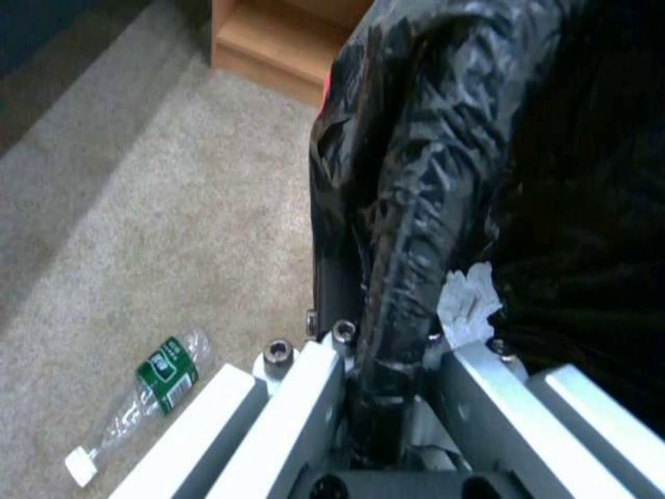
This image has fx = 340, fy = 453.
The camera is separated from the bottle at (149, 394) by 41.2cm.
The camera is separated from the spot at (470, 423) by 9.8cm.
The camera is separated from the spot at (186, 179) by 65.3cm.
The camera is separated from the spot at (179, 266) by 56.0cm.
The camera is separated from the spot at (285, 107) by 85.5cm.
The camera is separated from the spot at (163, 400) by 41.7cm.
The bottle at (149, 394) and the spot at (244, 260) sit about 23.3cm from each other.
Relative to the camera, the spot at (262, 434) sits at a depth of 8.2cm.
